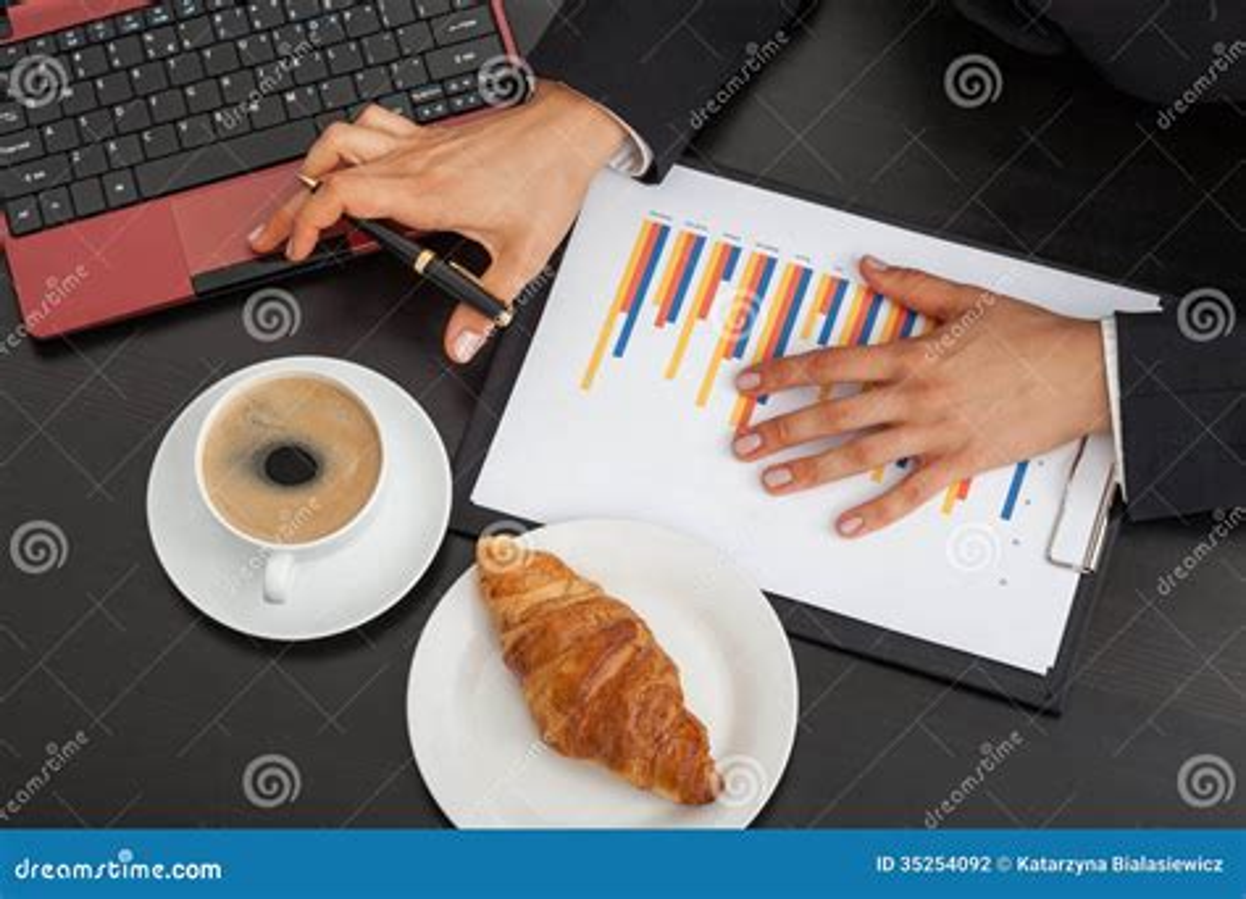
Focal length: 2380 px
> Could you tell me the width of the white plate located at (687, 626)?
about 7.3 in
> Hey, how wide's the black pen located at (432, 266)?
about 0.5 in
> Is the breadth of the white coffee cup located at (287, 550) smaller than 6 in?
yes
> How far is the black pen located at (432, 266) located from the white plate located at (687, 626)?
about 8.5 in
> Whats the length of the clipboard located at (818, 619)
about 12.3 in
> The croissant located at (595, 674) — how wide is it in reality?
about 2.7 in
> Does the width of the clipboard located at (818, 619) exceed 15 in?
no
